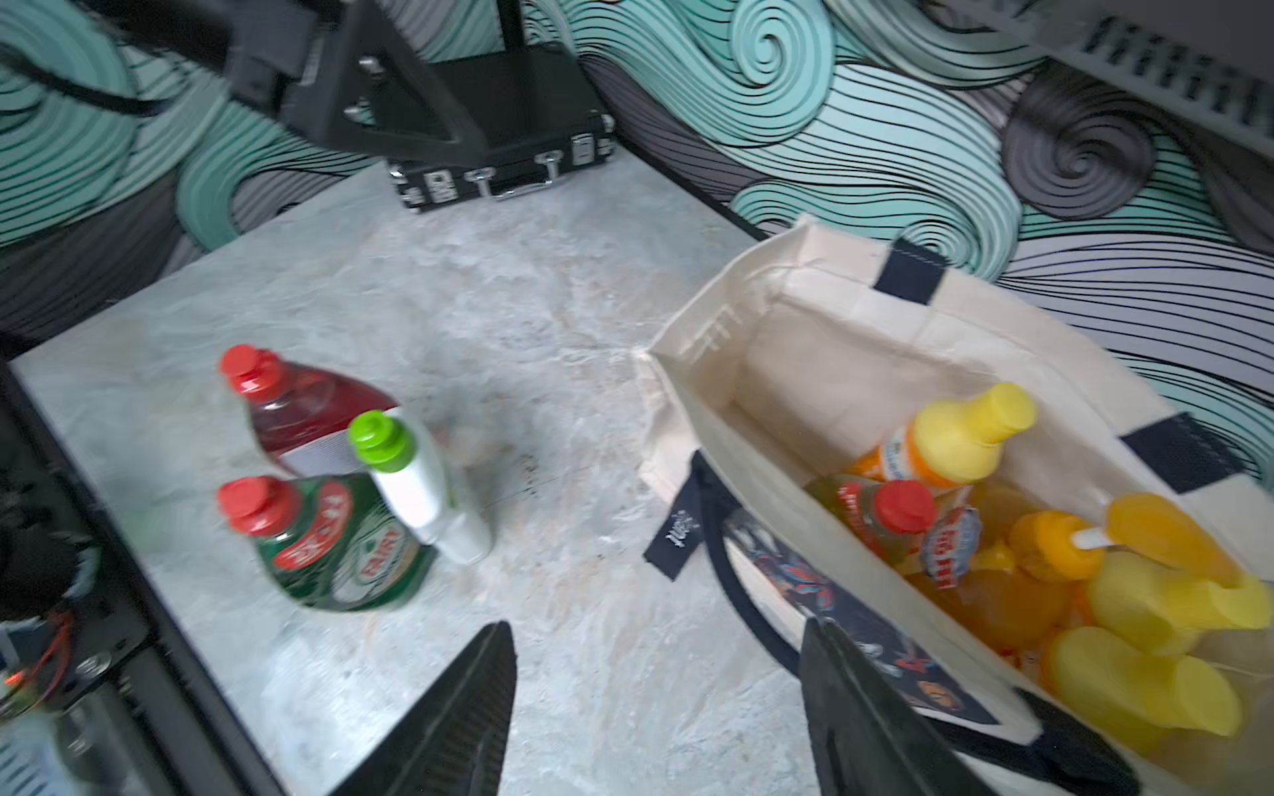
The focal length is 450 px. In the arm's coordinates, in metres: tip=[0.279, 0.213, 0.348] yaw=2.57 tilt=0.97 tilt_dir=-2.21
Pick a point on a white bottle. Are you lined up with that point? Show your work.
White bottle: at (427, 497)
Spot straight below the gripper: (611, 657)
Gap right in the picture ~ -0.131 m
Gap up in the picture ~ 0.086 m
Picture right, in the arm's axes = (cos(yaw), sin(yaw)) = (cos(2.57), sin(2.57)) = (-0.841, 0.541)
Picture up, in the arm's axes = (-sin(yaw), cos(yaw)) = (-0.541, -0.841)
Move = gap right * picture right + gap up * picture up = -0.131 * (-0.841, 0.541) + 0.086 * (-0.541, -0.841) = (0.064, -0.143) m
Target = tip + move = (0.279, 0.213) + (0.064, -0.143) = (0.343, 0.070) m
Length of the move = sqrt(0.064**2 + (-0.143)**2) = 0.157 m
Lined up (within 0.02 m)? 0.157 >= 0.02, so no
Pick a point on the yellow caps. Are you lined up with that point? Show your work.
Yellow caps: at (965, 430)
Spot straight below the gripper: (611, 657)
Gap right in the picture ~ 0.205 m
Gap up in the picture ~ 0.115 m
Picture right, in the arm's axes = (cos(yaw), sin(yaw)) = (cos(2.57), sin(2.57)) = (-0.841, 0.541)
Picture up, in the arm's axes = (-sin(yaw), cos(yaw)) = (-0.541, -0.841)
Move = gap right * picture right + gap up * picture up = 0.205 * (-0.841, 0.541) + 0.115 * (-0.541, -0.841) = (-0.235, 0.014) m
Target = tip + move = (0.279, 0.213) + (-0.235, 0.014) = (0.044, 0.227) m
Length of the move = sqrt((-0.235)**2 + 0.014**2) = 0.235 m
Lined up (within 0.02 m)? 0.235 >= 0.02, so no
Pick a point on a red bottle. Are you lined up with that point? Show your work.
Red bottle: at (303, 412)
Spot straight below the gripper: (611, 657)
Gap right in the picture ~ -0.221 m
Gap up in the picture ~ 0.133 m
Picture right, in the arm's axes = (cos(yaw), sin(yaw)) = (cos(2.57), sin(2.57)) = (-0.841, 0.541)
Picture up, in the arm's axes = (-sin(yaw), cos(yaw)) = (-0.541, -0.841)
Move = gap right * picture right + gap up * picture up = -0.221 * (-0.841, 0.541) + 0.133 * (-0.541, -0.841) = (0.114, -0.231) m
Target = tip + move = (0.279, 0.213) + (0.114, -0.231) = (0.393, -0.018) m
Length of the move = sqrt(0.114**2 + (-0.231)**2) = 0.258 m
Lined up (within 0.02 m)? 0.258 >= 0.02, so no
